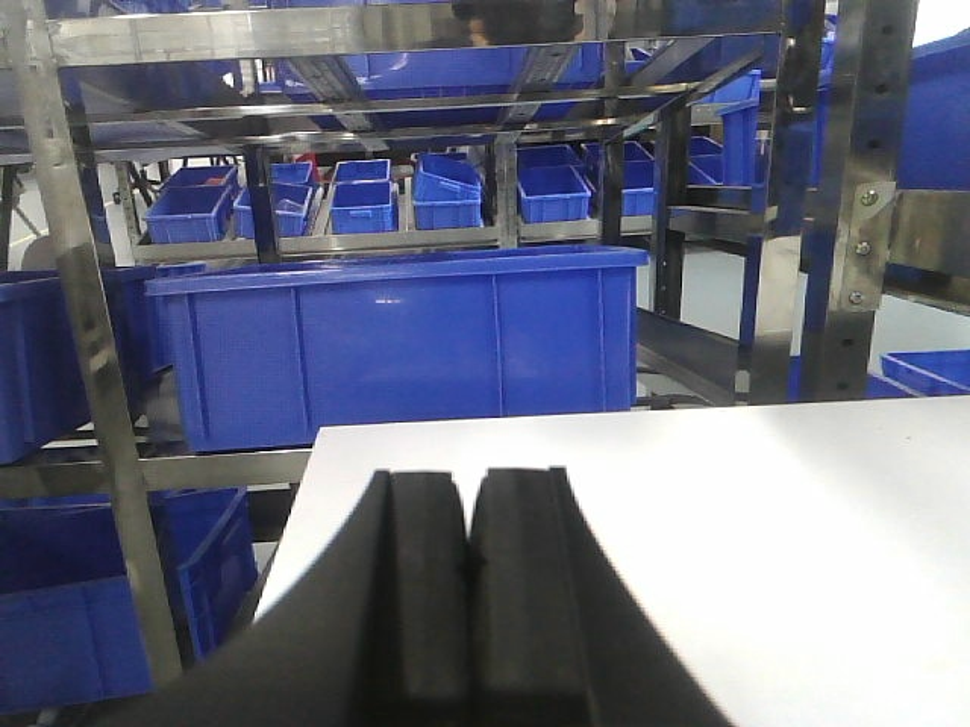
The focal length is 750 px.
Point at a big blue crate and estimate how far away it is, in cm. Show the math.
Position in the image: (396, 349)
Endpoints: (174, 364), (636, 331)
Apparent size = √((636 − 174)² + (364 − 331)²) = 463 px
Actual size ≈ 44.8 cm
Distance from the camera = focal length × actual size / apparent size = 750 × 44.8 / 463 = 72.6 cm
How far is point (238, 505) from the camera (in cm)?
118.0
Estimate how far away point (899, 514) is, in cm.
50.0
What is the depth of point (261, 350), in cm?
72.0
